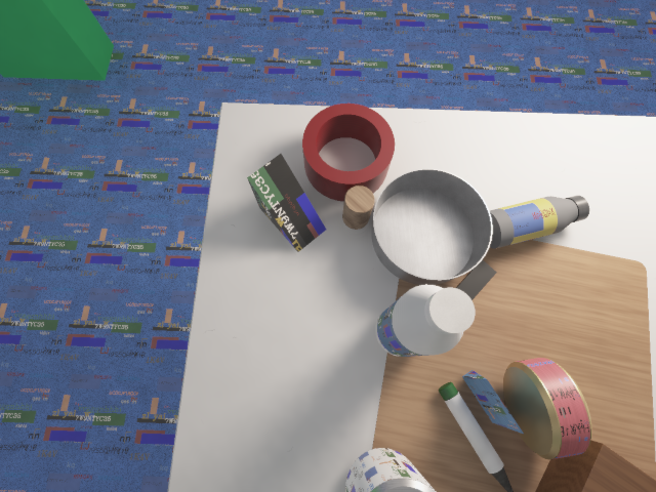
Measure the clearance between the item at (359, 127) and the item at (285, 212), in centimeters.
2.4
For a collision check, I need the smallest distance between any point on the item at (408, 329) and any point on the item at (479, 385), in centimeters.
5.2
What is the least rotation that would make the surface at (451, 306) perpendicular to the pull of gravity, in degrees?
0
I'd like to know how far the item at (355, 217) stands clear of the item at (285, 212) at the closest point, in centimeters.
2.3
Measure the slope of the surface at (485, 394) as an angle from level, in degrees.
90
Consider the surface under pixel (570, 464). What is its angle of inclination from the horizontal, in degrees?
90
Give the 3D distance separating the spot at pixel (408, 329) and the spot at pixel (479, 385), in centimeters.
14.2
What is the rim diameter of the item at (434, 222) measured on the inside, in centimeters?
12.7
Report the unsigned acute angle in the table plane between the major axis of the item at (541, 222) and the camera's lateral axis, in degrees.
15
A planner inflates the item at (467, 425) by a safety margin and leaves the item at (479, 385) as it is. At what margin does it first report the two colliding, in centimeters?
1.5
